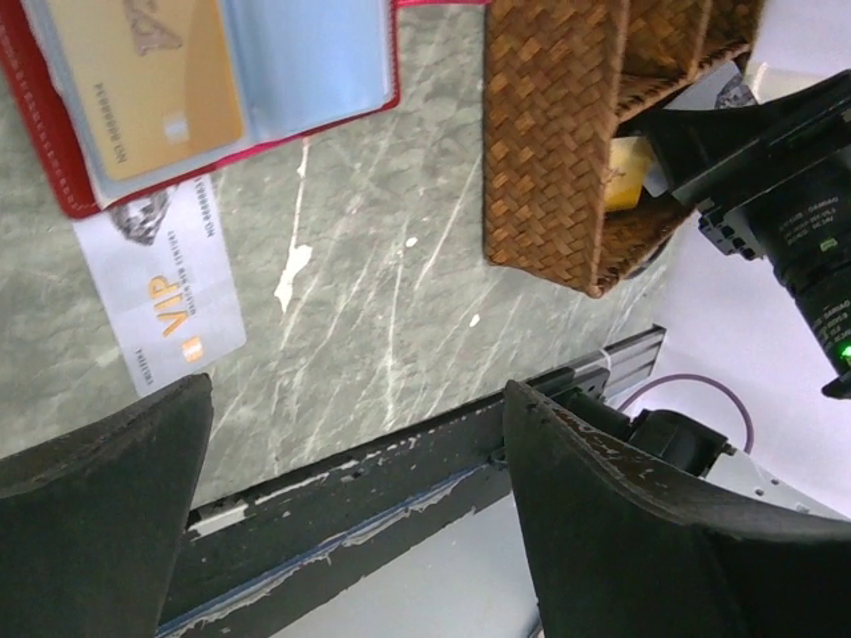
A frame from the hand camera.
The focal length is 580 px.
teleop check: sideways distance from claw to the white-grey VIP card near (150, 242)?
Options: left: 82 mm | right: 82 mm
left: 82 mm
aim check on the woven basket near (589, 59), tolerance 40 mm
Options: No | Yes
No
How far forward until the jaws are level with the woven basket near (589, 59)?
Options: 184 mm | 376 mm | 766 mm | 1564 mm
184 mm
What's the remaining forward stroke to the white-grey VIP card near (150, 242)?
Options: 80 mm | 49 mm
80 mm
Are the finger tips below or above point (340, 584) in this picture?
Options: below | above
above
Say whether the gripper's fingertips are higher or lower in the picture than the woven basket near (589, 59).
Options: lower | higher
lower
